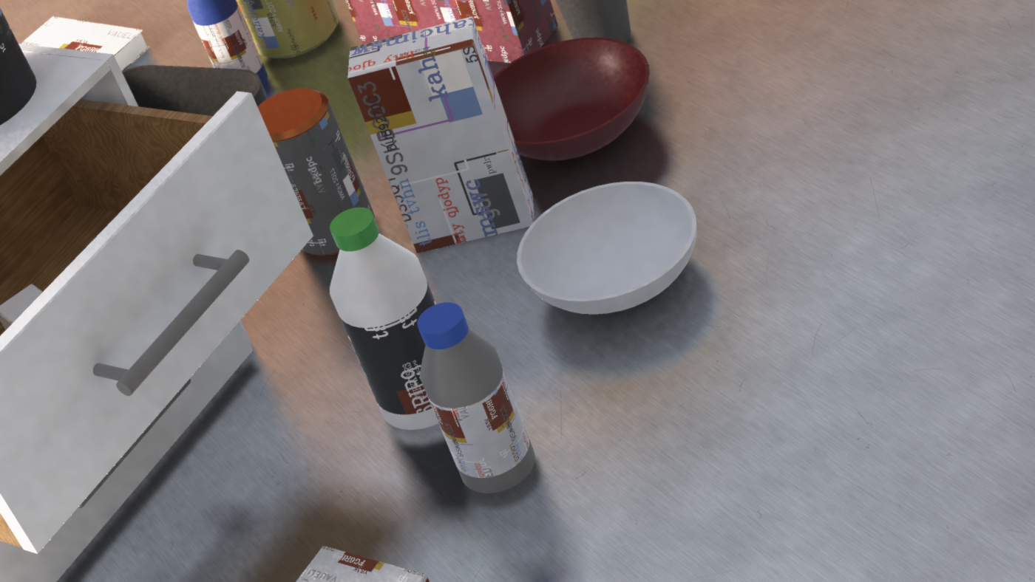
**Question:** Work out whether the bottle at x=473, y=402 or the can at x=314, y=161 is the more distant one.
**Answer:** the can

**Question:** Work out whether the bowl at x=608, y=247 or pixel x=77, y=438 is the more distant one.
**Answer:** the bowl at x=608, y=247

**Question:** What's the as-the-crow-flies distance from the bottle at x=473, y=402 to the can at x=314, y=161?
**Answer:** about 0.33 m

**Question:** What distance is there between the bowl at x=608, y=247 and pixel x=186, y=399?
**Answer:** about 0.33 m

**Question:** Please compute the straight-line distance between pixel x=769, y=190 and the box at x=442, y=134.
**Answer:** about 0.25 m

